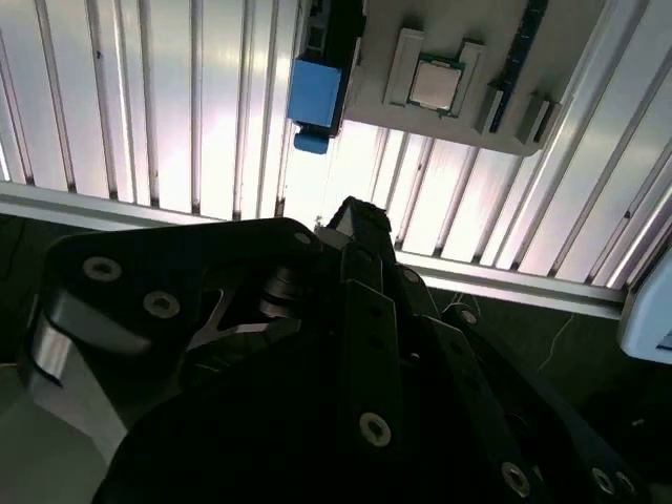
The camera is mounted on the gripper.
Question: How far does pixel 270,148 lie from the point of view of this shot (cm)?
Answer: Approx. 36.7 cm.

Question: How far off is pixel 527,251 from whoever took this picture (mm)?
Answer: Approx. 408 mm.

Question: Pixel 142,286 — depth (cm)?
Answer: Approx. 7.4 cm.

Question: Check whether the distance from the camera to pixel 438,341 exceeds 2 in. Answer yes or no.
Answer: Yes.

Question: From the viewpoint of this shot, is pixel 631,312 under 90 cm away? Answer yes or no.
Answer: Yes.

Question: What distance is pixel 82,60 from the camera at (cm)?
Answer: Approx. 33.7 cm.

